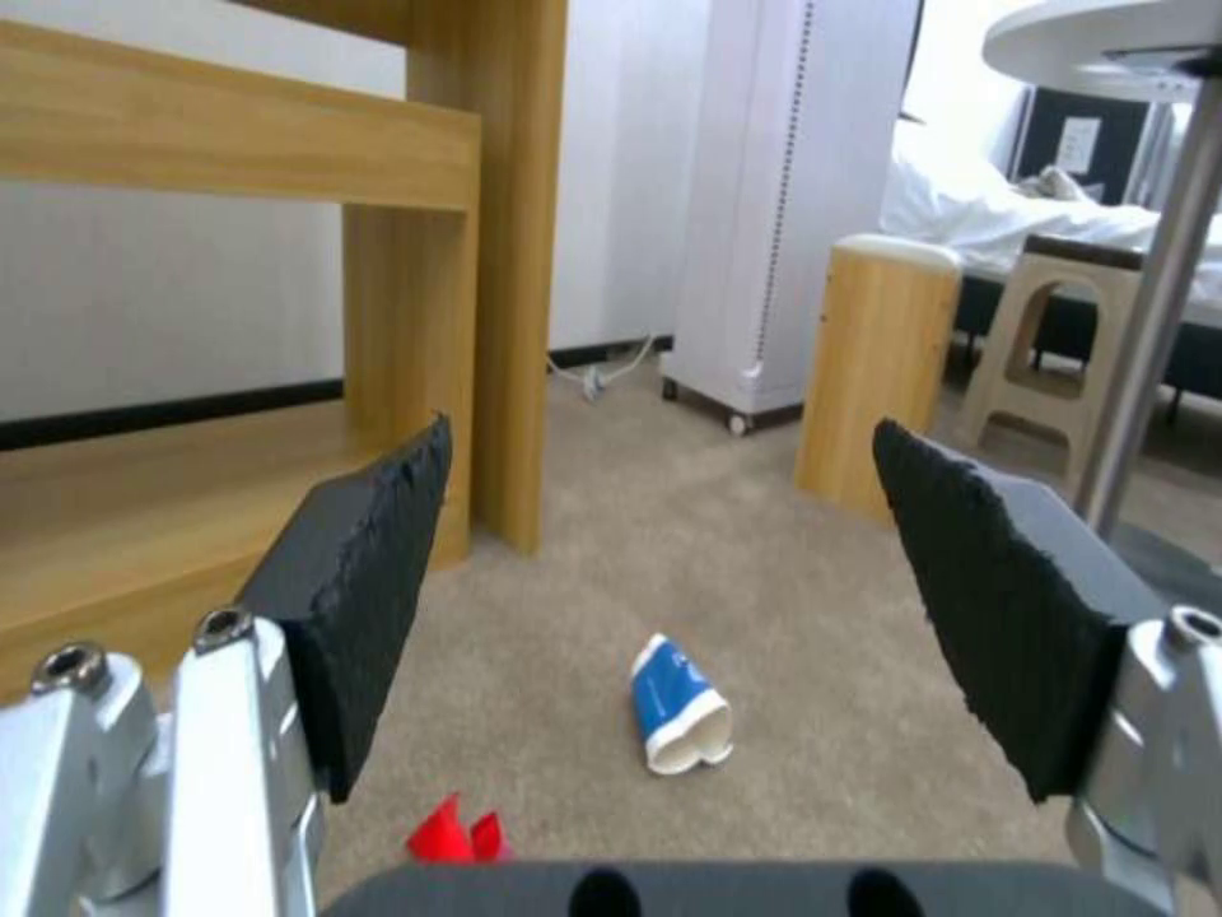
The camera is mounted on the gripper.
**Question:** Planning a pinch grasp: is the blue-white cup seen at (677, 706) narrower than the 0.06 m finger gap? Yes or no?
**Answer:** No

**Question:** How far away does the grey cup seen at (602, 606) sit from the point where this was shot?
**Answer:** Not in the image

